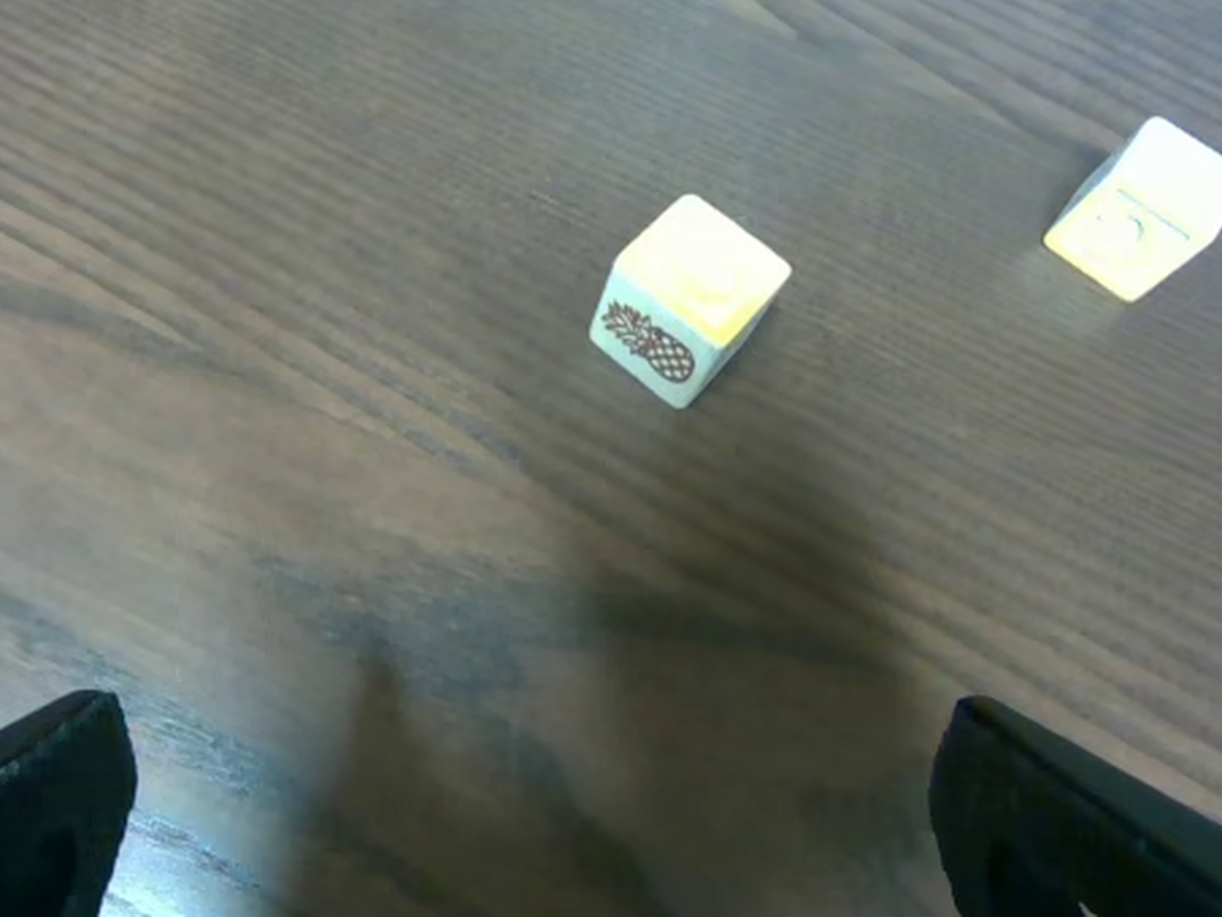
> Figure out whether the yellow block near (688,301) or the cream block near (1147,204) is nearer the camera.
The yellow block.
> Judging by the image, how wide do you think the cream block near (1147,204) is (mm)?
31 mm.
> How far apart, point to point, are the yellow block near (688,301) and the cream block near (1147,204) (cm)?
13.2 cm.
